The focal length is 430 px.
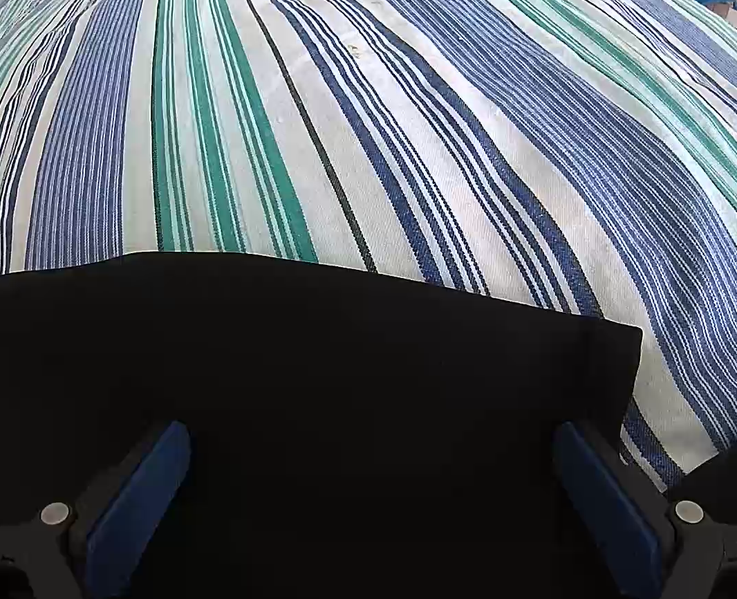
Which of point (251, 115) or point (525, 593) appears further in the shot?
point (251, 115)

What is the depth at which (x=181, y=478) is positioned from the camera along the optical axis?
0.09m

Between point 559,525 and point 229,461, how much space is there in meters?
0.08

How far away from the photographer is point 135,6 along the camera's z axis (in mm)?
242

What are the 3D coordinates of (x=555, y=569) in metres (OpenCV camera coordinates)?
(0.045, 0.065, 0.081)

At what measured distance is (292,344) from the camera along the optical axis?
0.11m

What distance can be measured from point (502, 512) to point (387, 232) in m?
0.08

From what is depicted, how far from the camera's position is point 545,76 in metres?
0.16

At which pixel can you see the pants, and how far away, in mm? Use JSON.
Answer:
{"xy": [294, 376], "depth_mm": 105}

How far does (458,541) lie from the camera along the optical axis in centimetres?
8.7

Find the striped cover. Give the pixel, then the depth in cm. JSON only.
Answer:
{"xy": [364, 99], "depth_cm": 15.0}

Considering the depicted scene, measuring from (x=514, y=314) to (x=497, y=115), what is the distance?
0.264ft

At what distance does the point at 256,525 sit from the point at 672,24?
37.6cm

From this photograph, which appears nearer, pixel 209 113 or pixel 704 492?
pixel 704 492

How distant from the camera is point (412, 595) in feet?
0.26

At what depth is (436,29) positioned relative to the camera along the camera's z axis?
0.18m

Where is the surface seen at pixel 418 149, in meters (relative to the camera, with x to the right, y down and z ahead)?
(0.017, -0.050, 0.136)

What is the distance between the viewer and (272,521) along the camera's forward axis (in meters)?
0.09

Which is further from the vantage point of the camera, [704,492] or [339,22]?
[339,22]
